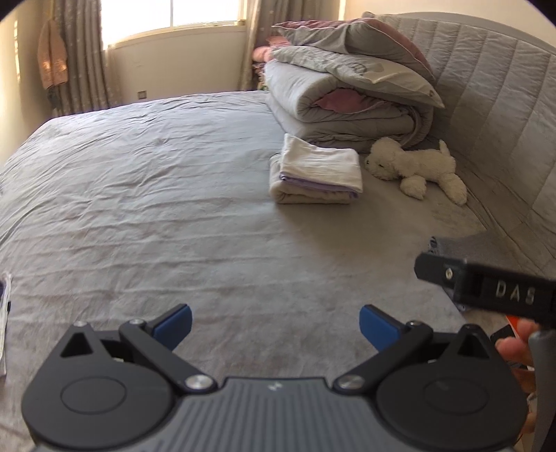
In camera coordinates, the spot at (344,69) has a depth of 59 cm.
In this image, the depth of the spot at (217,264) is roughly 44 cm.
The distance from the camera to the spot at (426,337) is 8 cm.
The 3D distance between the spot at (296,347) and the spot at (204,157) comes to 60 cm.
A straight line from the spot at (132,121) to the spot at (217,264) would be 99 cm long.
The spot at (204,157) has a depth from the camera of 72 cm.
From the lens, the spot at (132,121) is about 99 cm away.
